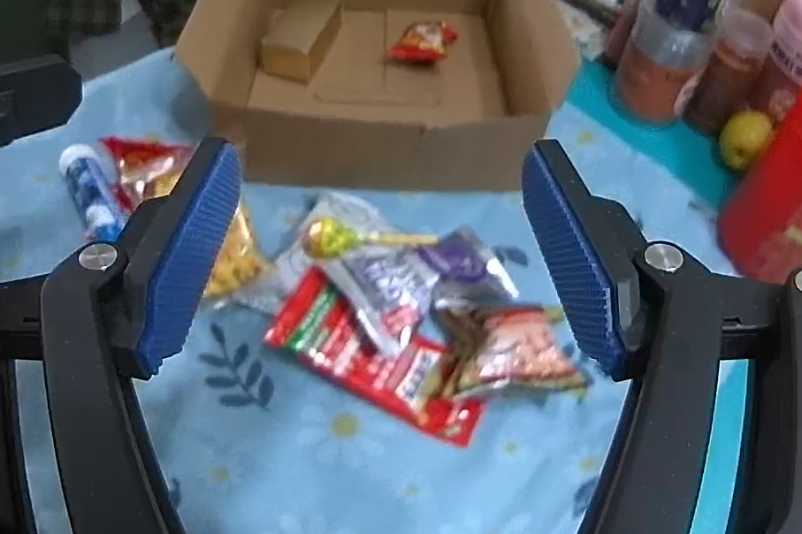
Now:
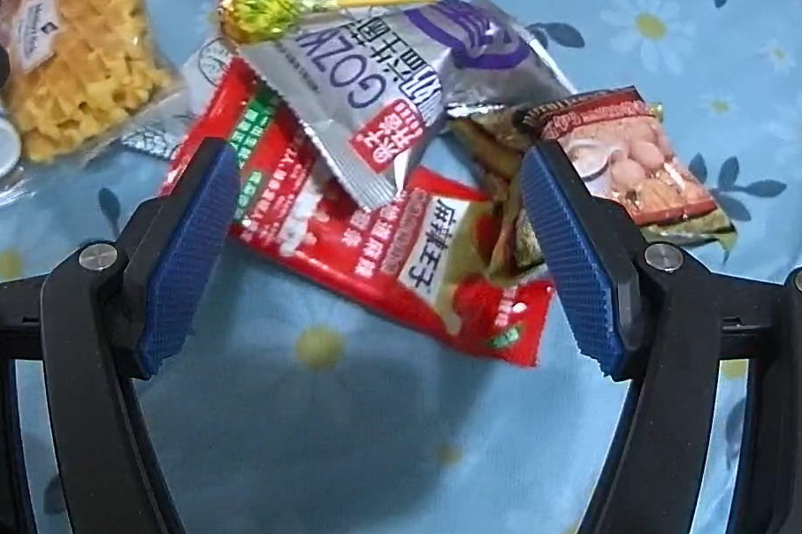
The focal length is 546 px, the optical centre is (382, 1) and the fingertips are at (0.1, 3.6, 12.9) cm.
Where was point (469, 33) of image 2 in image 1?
[451, 265]
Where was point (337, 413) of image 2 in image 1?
[352, 463]
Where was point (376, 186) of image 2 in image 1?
[391, 342]
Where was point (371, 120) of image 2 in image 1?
[393, 310]
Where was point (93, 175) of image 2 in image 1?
[218, 319]
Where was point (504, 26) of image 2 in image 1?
[474, 257]
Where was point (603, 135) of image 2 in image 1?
[514, 330]
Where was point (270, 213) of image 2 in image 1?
[330, 350]
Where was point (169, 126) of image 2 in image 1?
[267, 295]
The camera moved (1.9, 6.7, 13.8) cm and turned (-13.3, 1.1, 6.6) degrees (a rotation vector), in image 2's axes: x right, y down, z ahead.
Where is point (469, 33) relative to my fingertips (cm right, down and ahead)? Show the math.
Same point in image 1: (451, 265)
Lens distortion: too large to triangulate
Estimated depth ≈ 17.8 cm
Right of the camera = (x - centre x) * depth / focal length = (469 - 382) * 17.8 / 546 = 2.8 cm
Down from the camera = (y - centre y) * depth / focal length = (33 - 1) * 17.8 / 546 = 1.0 cm
From the fingertips = (right, down, depth) - fingertips = (2.8, 1.0, 17.8) - (0.1, 3.6, 12.9) = (2.7, -2.6, 4.9) cm
Between the fingers? no
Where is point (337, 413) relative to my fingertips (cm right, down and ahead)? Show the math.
Same point in image 1: (352, 463)
Lens distortion: too large to triangulate
Estimated depth ≈ 13.4 cm
Right of the camera ≈ -1.4 cm
Down from the camera ≈ 12.8 cm
From the fingertips = (right, down, depth) - fingertips = (-1.4, 12.8, 13.4) - (0.1, 3.6, 12.9) = (-1.5, 9.2, 0.5) cm
Between the fingers? no
